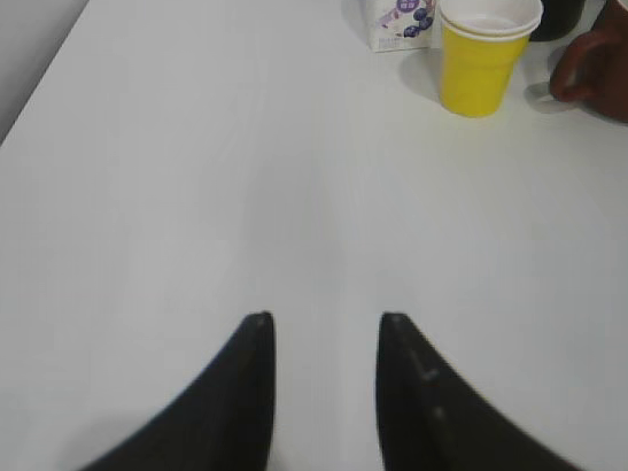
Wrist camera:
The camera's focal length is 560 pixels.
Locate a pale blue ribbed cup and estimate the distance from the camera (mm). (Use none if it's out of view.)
none
